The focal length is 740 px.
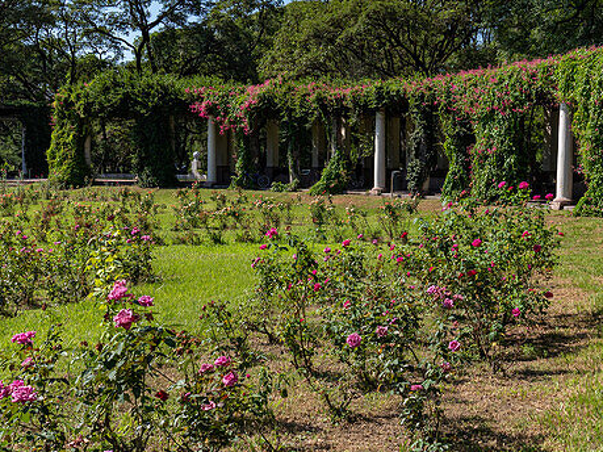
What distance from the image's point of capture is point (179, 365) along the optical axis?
491 centimetres

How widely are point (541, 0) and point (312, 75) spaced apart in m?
13.3

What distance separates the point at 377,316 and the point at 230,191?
822 inches

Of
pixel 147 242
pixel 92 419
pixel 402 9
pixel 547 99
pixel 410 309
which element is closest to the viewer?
pixel 92 419

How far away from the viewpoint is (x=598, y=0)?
2153 centimetres

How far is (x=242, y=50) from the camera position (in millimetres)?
43071

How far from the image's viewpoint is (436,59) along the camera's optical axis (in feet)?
107

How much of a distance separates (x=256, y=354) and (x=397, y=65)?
30.6 metres

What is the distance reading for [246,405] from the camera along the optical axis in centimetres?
352

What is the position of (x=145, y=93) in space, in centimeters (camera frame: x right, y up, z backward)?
(-585, 500, -2835)

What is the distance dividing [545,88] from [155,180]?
16.3 meters

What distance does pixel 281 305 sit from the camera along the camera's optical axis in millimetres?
6801

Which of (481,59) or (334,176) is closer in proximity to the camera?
(334,176)

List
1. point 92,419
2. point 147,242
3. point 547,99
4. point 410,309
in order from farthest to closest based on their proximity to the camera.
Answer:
point 547,99 > point 147,242 > point 410,309 > point 92,419

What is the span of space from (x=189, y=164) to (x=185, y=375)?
42977mm

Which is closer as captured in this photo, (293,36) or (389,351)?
(389,351)

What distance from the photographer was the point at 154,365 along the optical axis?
205 inches

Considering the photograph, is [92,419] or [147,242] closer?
[92,419]

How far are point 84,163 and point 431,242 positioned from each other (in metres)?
23.8

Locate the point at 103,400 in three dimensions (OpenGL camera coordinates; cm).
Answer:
(-90, -80, -347)

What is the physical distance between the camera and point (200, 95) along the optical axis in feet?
94.1

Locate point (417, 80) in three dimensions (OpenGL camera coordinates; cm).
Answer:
(359, 448, -2254)

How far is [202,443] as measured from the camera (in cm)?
357
